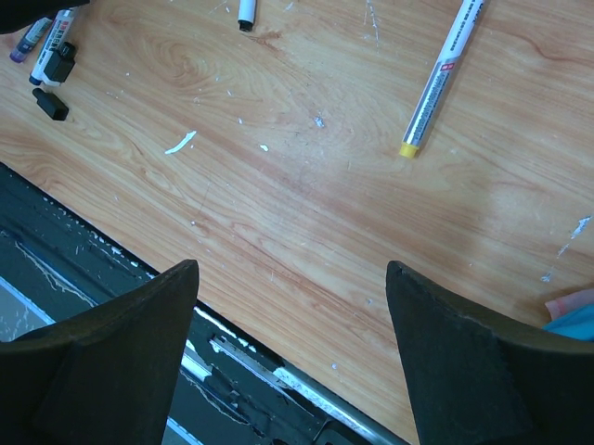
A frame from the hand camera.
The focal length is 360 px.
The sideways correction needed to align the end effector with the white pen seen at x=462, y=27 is 9.4 cm right.
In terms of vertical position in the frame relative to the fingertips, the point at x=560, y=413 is further down.
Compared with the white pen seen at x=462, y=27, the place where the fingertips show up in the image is lower.
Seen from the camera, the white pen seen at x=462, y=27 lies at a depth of 18.6 cm.
